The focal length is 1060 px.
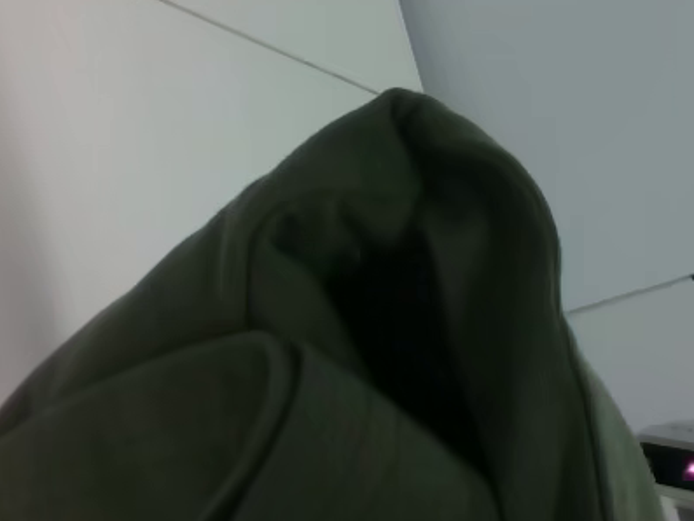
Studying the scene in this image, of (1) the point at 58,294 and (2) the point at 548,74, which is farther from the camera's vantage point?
(2) the point at 548,74

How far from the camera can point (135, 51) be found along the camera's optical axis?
1.704 feet

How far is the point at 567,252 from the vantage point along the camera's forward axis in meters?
0.844

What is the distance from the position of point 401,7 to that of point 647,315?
0.341 metres

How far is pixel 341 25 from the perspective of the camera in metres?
0.774

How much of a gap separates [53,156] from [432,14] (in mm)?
529

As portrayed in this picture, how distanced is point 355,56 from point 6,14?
370mm

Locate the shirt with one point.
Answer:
[383,394]

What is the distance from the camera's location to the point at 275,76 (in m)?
0.649

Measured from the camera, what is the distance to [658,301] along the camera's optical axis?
2.651 ft

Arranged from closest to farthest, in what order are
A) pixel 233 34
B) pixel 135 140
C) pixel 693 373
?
pixel 135 140
pixel 233 34
pixel 693 373

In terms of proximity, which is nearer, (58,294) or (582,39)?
(58,294)

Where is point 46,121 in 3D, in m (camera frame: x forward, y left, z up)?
(0.446, 0.123, 0.058)

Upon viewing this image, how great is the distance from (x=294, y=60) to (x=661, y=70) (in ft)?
0.995

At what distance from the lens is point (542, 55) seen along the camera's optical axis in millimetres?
854

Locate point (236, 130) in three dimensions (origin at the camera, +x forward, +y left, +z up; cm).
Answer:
(58.5, 6.0, 7.2)

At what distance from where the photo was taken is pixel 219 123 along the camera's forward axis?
572 mm

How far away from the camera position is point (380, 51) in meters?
0.830
